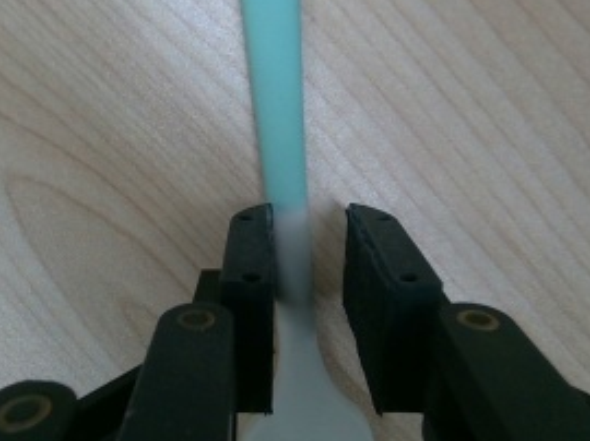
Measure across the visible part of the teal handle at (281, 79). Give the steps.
True size ≈ 1.1 cm
Endpoints: (250, 81), (300, 79)
Apparent size = √((300 - 250)² + (81 - 79)²) = 50 px
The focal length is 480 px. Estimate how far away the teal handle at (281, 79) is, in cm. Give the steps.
Distance from the camera = focal length × true size / apparent size = 480 × 1.1 / 50 = 10.6 cm
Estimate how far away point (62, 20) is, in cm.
10.6
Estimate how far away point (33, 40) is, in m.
0.106
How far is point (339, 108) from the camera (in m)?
0.112
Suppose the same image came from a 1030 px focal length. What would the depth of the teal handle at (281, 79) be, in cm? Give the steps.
Distance from the camera = focal length × true size / apparent size = 1030 × 1.1 / 50 = 22.7 cm
